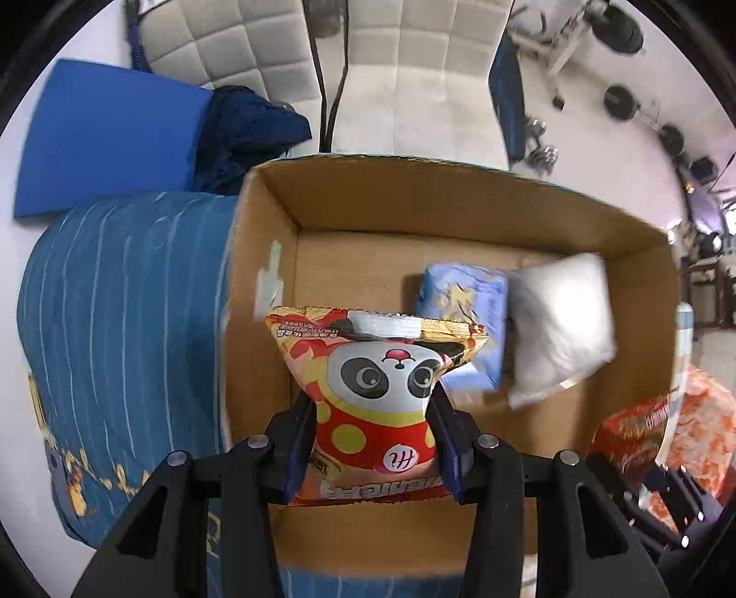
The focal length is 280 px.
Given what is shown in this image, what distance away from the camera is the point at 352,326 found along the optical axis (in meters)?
0.11

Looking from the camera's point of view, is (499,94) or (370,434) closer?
(370,434)

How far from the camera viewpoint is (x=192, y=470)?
0.06 meters

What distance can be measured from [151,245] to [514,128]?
1245 millimetres

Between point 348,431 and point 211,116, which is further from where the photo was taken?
point 211,116

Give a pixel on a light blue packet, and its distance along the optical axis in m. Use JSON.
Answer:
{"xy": [465, 304], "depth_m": 0.205}

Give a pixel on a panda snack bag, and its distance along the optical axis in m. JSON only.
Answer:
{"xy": [375, 391], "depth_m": 0.088}

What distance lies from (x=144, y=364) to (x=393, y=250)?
11.48 inches

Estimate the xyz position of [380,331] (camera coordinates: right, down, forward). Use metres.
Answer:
(0.004, 0.008, 0.109)

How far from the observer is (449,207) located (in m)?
0.19

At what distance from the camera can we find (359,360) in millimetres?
95

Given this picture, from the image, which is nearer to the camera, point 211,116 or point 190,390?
point 190,390

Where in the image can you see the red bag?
[630, 433]

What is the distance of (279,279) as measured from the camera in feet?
0.63

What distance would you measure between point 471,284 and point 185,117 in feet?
2.13

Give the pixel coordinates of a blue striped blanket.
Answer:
(124, 322)

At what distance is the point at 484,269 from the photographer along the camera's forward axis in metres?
0.21

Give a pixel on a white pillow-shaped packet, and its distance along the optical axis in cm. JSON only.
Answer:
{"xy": [561, 322], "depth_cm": 18.5}

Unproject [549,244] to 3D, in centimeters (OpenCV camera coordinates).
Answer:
(16.8, -6.4, 21.9)

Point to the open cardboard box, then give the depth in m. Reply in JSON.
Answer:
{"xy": [368, 184], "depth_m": 0.162}

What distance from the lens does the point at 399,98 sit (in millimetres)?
565

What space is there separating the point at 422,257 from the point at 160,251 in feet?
0.88

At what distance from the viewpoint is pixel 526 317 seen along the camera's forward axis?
20.5cm
